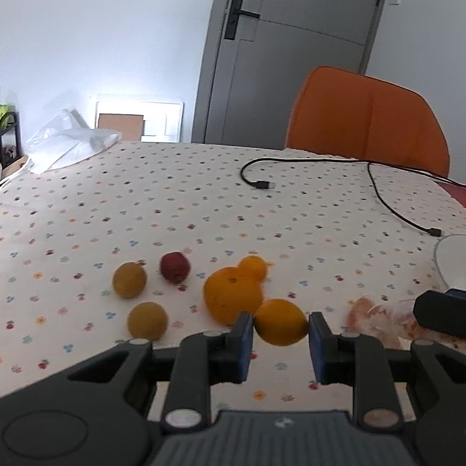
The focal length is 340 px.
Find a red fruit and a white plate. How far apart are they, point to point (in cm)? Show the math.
Red fruit: at (174, 267), depth ≈ 24.9 cm
White plate: at (457, 254), depth ≈ 34.4 cm
Gap in the image plane ≈ 27.8 cm
Depth gap = 34.4 − 24.9 = 9.5 cm
Straight-line distance = √(gap in the image plane² + depth gap²) = √(27.8² + 9.5²) = 29.4 cm
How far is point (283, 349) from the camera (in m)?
0.23
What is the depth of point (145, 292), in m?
0.24
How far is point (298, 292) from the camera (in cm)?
28.1
